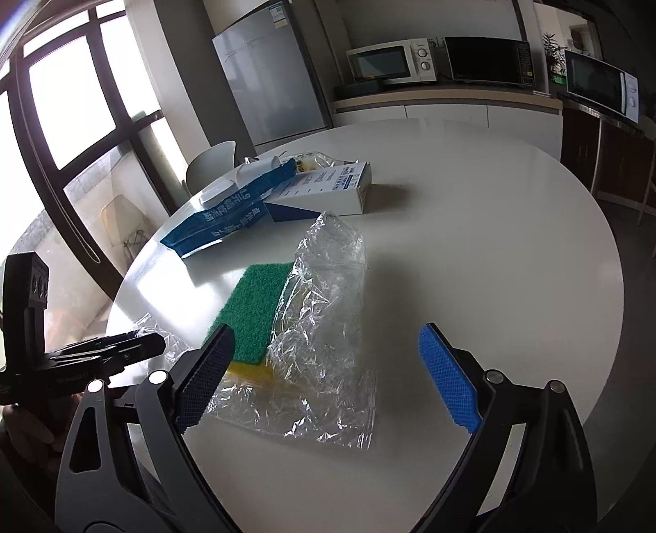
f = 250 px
Q: Let me know the depth of point column 497, row 135. No need to be exact. Tell me briefly.
A: 35cm, roughly.
Q: Distance of point column 190, row 181 from the lens? No need to be exact. Tell me briefly.
A: 114cm or so.
Q: Which one is less deep in the scene, point column 296, row 124 or point column 160, row 171? Tell me briefly.
A: Point column 296, row 124, I think.
Q: I want to know how far point column 326, row 408 is from the camera. No need to be exact. Tell me briefly.
A: Estimated at 12cm.
Q: distance camera point column 236, row 463
No need to be exact. Tell me briefly.
A: About 11cm from the camera.
Q: what is distance between point column 296, row 124 and point column 190, row 181
No need to be exact. Tell me briefly.
A: Straight line: 64cm.
